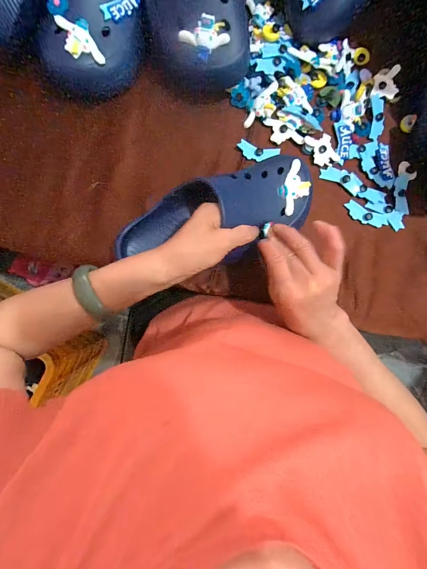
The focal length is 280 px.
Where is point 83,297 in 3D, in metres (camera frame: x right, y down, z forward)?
(-0.133, 0.013, 0.282)

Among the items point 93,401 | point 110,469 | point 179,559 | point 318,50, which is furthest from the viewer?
point 318,50

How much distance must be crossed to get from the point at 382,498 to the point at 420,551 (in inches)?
1.01

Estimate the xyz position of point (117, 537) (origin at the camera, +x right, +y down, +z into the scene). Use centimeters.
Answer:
(-5.0, 13.3, 14.5)

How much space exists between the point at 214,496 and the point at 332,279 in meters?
0.21

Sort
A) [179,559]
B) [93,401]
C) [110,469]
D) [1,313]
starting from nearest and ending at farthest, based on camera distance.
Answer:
[179,559], [110,469], [93,401], [1,313]

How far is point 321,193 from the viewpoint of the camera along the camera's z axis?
40.2 centimetres

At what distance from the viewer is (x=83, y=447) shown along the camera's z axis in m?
0.18

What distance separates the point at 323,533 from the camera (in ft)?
0.51

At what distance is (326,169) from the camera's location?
1.308 feet

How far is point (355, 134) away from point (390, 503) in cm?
43.2

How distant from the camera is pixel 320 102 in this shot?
1.332ft

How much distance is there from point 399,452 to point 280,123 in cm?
40.1

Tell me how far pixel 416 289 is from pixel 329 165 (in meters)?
0.22

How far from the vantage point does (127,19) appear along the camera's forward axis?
34.3 centimetres

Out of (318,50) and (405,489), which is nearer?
(405,489)

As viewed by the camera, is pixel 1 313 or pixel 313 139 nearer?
pixel 1 313

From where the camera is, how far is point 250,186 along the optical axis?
0.32 meters

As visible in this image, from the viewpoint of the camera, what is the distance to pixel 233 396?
0.677 ft

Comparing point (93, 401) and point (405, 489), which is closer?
point (405, 489)

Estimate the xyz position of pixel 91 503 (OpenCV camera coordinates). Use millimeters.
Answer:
(-69, 124, 157)

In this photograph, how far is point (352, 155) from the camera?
0.40 meters
